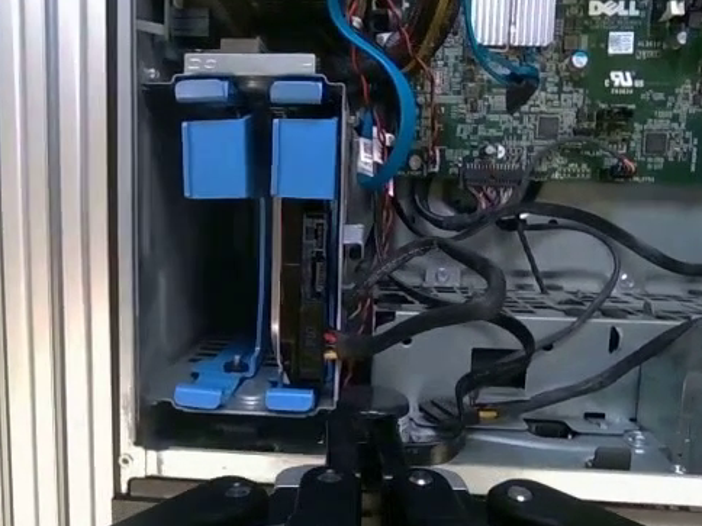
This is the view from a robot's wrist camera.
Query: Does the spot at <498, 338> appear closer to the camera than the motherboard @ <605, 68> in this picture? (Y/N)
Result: Y.
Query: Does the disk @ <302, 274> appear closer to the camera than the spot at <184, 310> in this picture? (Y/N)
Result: Y.
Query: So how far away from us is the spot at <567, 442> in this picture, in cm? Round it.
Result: 22
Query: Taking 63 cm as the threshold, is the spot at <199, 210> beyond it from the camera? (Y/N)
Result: N.
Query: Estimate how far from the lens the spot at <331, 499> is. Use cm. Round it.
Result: 10
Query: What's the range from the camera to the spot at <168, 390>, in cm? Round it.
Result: 20
